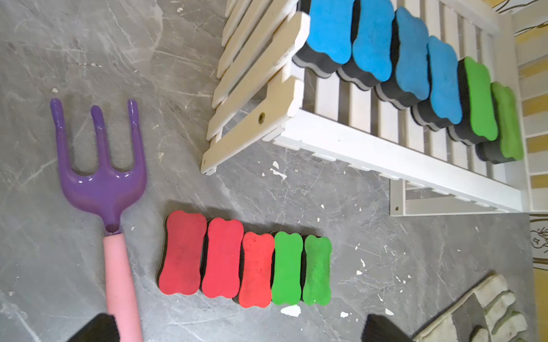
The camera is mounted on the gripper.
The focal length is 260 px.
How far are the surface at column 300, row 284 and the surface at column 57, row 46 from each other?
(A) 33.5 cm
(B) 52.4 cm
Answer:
A
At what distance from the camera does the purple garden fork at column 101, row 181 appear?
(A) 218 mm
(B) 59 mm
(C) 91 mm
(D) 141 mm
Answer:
A
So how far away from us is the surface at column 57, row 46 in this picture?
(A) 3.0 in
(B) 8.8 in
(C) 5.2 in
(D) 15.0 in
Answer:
B
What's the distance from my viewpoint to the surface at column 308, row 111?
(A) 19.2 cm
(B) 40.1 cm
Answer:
A
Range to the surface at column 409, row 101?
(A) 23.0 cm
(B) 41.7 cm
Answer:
A
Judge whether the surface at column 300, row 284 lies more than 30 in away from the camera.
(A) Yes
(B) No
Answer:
B
